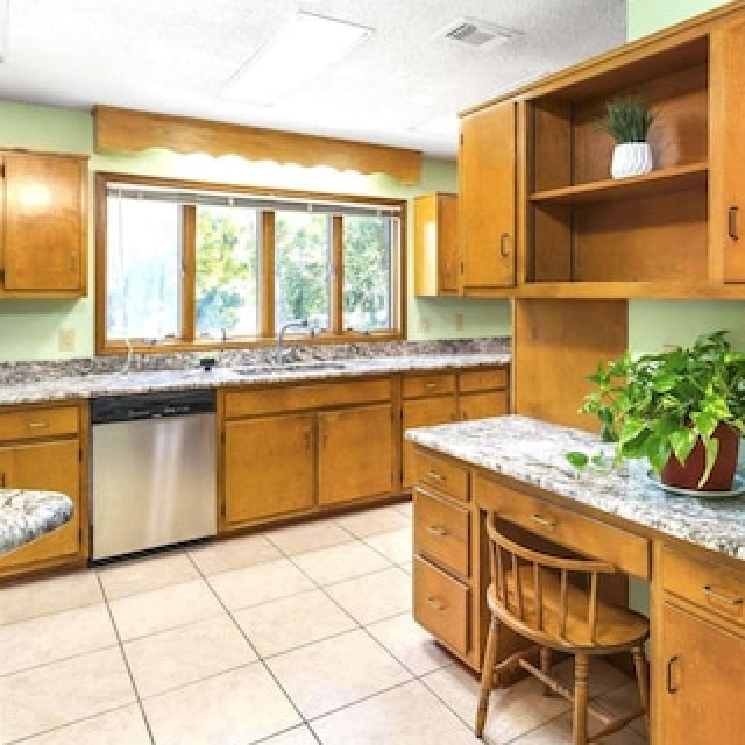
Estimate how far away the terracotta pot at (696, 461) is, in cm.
173.5
